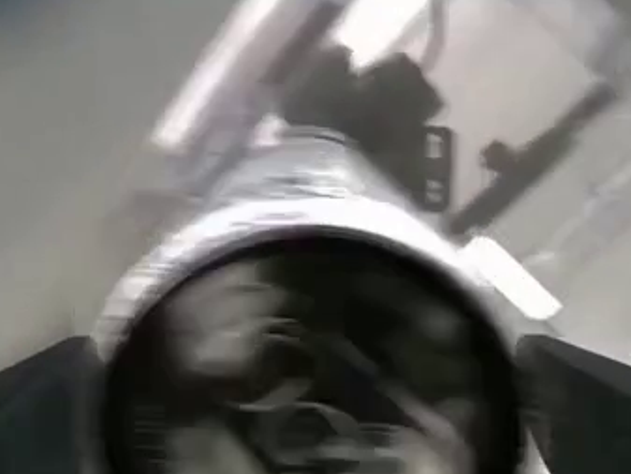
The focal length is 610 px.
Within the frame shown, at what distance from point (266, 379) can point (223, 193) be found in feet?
0.517

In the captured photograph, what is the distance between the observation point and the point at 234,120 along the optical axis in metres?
0.223

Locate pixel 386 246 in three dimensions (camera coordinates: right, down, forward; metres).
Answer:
(0.009, 0.001, 0.078)

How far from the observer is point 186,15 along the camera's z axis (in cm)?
21.5

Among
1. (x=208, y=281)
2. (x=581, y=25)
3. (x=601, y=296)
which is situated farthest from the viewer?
(x=601, y=296)

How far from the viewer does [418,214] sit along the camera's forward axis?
9.09 inches

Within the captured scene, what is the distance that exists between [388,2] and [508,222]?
3.53 inches

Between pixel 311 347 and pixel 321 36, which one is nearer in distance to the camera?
pixel 311 347

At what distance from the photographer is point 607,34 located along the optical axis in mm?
217

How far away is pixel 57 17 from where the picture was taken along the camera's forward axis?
21.4 cm

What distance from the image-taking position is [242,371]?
78 mm

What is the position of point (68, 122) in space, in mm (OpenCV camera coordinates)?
(-93, -43, 223)

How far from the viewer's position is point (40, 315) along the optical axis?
0.789ft

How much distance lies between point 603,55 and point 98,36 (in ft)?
0.580

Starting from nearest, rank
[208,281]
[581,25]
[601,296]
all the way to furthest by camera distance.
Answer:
[208,281] → [581,25] → [601,296]

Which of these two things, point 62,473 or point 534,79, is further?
point 534,79

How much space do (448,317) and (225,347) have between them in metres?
0.029

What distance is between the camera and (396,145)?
225mm

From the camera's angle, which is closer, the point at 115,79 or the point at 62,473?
the point at 62,473

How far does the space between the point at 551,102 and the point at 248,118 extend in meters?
0.107

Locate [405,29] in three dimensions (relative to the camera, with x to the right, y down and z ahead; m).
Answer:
(0.030, -0.072, 0.216)

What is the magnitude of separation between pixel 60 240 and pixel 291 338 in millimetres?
184

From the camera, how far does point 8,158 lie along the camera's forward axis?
225mm
